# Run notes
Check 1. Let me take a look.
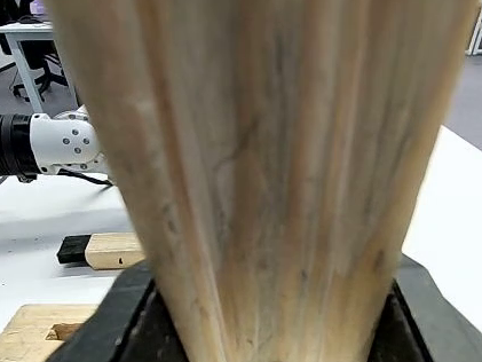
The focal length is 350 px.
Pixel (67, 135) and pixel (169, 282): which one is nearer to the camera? pixel (169, 282)
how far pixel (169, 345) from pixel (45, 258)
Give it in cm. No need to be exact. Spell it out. thirty-six centimetres
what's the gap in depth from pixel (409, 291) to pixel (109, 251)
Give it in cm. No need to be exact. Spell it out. twenty-seven centimetres
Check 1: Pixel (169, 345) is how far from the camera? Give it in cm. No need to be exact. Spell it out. seven centimetres
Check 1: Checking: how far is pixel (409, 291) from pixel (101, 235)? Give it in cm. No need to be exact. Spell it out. thirty-four centimetres
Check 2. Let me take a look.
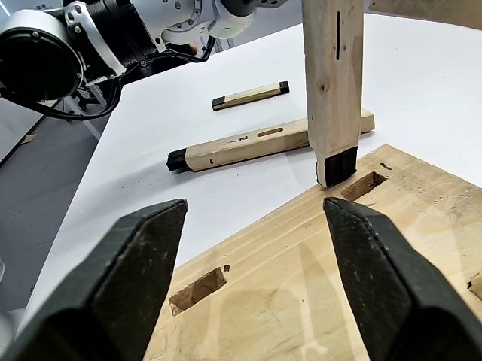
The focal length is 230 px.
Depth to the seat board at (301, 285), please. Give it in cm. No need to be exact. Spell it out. fourteen centimetres
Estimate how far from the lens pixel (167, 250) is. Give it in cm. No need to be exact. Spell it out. eight centimetres
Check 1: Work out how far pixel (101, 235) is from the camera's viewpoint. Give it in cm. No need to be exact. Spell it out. thirty-five centimetres
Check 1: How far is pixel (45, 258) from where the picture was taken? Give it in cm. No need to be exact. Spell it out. thirty-seven centimetres
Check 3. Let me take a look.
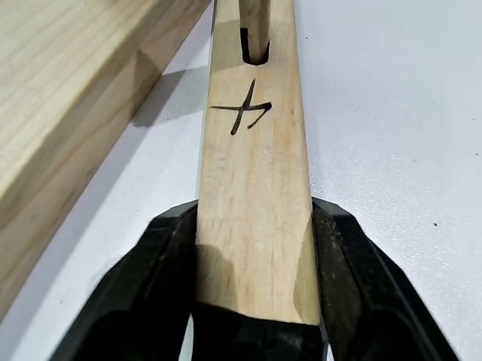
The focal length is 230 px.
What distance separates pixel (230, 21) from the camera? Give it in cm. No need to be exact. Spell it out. twelve centimetres
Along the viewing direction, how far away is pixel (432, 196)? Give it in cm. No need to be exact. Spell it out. eleven centimetres
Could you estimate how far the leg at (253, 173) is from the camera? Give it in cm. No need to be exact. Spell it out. nine centimetres
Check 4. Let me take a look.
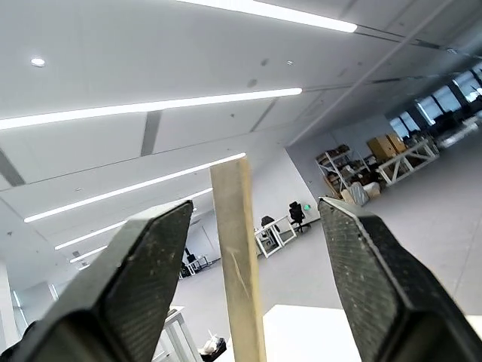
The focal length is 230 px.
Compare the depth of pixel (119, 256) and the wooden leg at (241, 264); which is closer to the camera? pixel (119, 256)
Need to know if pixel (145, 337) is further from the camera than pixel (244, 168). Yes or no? no
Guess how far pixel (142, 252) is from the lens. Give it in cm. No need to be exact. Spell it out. six centimetres
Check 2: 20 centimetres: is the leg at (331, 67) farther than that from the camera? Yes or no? no
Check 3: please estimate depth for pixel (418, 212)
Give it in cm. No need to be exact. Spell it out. ten centimetres
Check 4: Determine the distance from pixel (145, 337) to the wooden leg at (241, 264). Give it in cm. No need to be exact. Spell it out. four centimetres
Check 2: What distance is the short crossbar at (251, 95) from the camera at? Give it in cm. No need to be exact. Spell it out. forty centimetres
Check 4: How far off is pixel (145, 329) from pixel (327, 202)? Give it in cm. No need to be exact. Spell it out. eight centimetres
